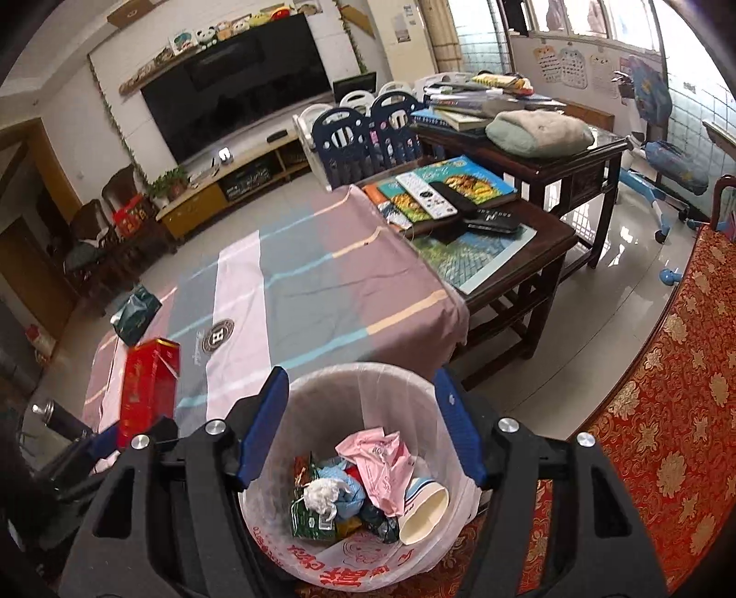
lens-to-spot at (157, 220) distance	1.946 m
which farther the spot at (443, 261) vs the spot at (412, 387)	the spot at (443, 261)
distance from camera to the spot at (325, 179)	1.735 m
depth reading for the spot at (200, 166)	2.208 m
